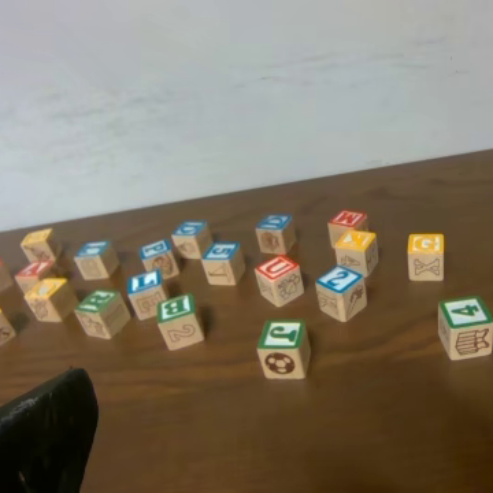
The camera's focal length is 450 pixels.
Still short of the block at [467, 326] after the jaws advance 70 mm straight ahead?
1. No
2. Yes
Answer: 2. Yes
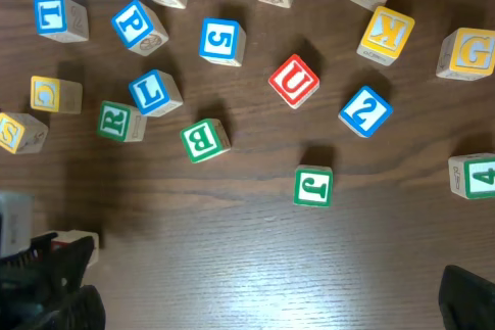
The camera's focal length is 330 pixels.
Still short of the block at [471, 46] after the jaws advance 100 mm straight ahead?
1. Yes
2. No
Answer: 1. Yes
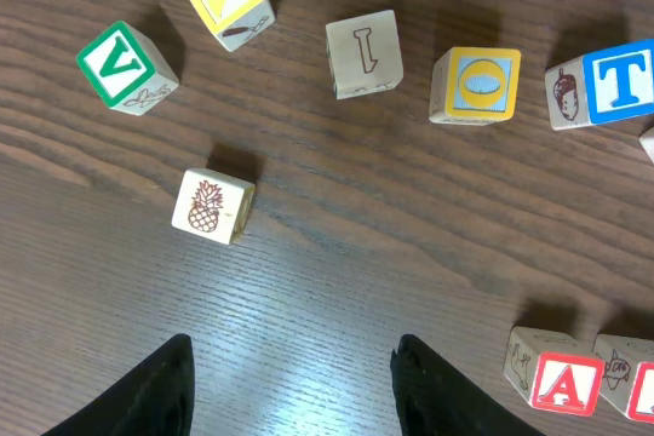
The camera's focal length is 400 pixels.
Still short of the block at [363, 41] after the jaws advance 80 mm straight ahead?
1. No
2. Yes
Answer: 2. Yes
